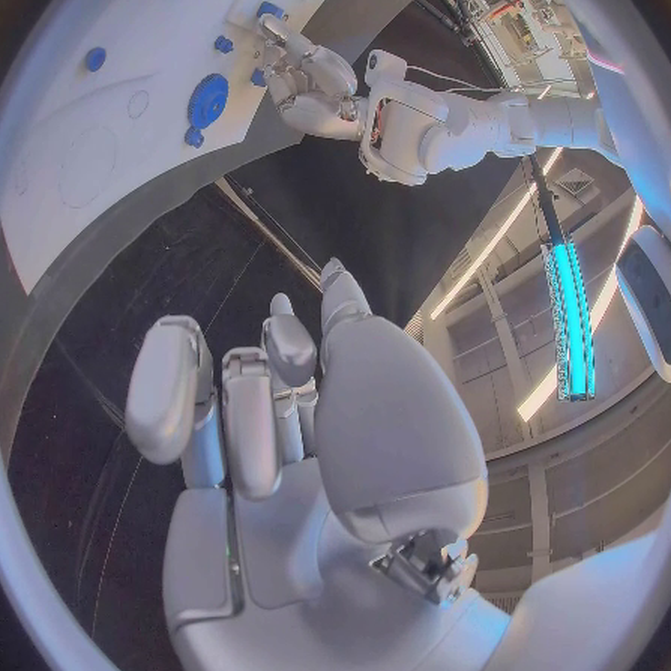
between the point at 228,291 and the point at 476,329 which is further from camera
Use a full sentence. -> Comparing the point at 228,291 with the point at 476,329, the object at greater depth is the point at 476,329.
how far away is the point at 260,284 from the camera in this shot
Use a full sentence. -> The point at 260,284 is at a depth of 85.3cm.
Report the depth value at the point at 394,291. Use a full sentence. -> The point at 394,291 is at a depth of 138.1cm.
In terms of distance from the camera, does the point at 186,291 exceed the point at 367,206? -> no
What's the distance to the point at 183,180 from the camera position? Use a full sentence. -> Measured from the camera, the point at 183,180 is 22.9cm away.
How long would a straight line from the point at 186,291 to the point at 476,329 be? Use a full sentence. -> Measured point to point, the point at 186,291 and the point at 476,329 are 318.4cm apart.
